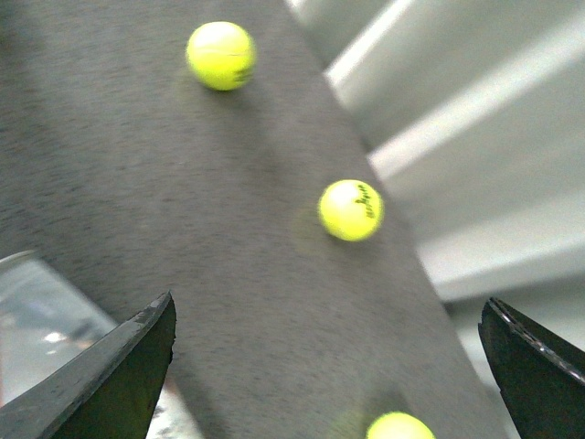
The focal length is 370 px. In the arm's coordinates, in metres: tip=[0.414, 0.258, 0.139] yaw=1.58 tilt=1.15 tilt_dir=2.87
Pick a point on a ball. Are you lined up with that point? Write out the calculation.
Ball: pixel (220, 52)
Where the gripper would land if lowered straight down: (132, 389)
Gap right in the image ≈ -0.004 m
Gap up in the image ≈ 0.293 m
Image right, in the arm's axes = (cos(yaw), sin(yaw)) = (cos(1.58), sin(1.58)) = (-0.009, 1.000)
Image up, in the arm's axes = (-sin(yaw), cos(yaw)) = (-1.000, -0.009)
Move = gap right × image right + gap up × image up = -0.004 × (-0.009, 1.000) + 0.293 × (-1.000, -0.009) = (-0.293, -0.007) m
Goal = tip + move = (0.414, 0.258) + (-0.293, -0.007) = (0.121, 0.251) m
Length of the move = √((-0.293)² + (-0.007)²) = 0.293 m
Lined up (within 0.02 m)? 0.293 ≥ 0.02, so no
